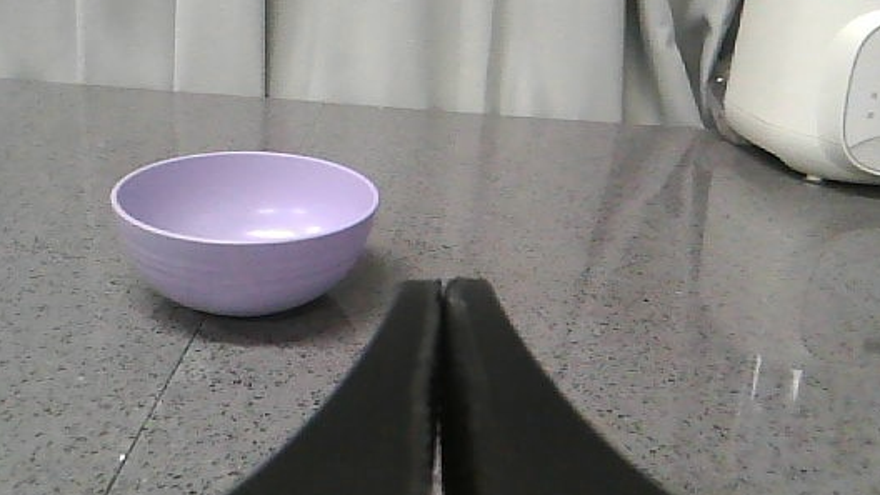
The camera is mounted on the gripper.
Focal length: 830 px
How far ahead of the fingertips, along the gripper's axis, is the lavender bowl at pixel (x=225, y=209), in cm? 33.6 centimeters
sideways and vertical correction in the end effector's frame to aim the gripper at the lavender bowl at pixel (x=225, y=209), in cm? left: 12.5 centimeters / down: 14.4 centimeters
